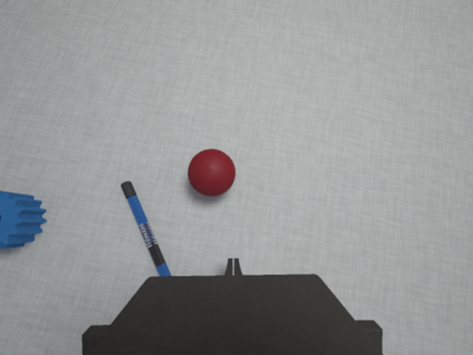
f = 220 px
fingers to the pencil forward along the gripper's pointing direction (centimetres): 1.8
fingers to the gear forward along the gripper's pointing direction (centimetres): 0.5
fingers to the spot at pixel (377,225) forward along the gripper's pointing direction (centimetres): 3.1
